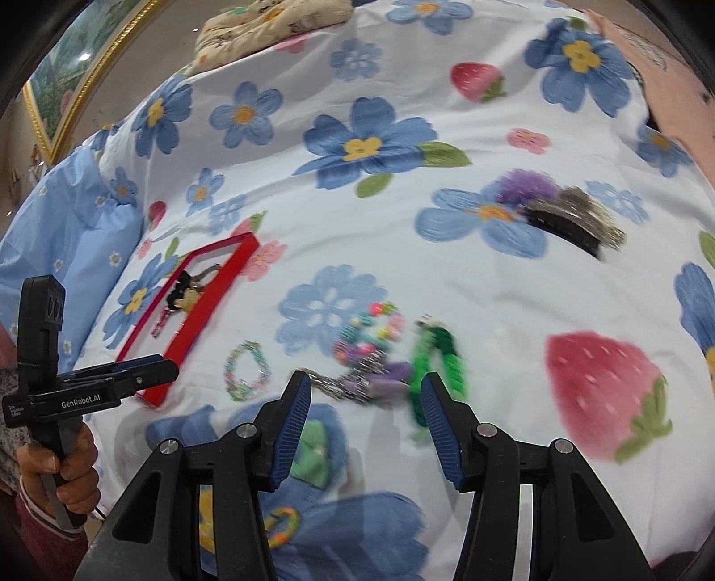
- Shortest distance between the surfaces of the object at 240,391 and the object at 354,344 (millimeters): 63 millimeters
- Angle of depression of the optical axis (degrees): 45°
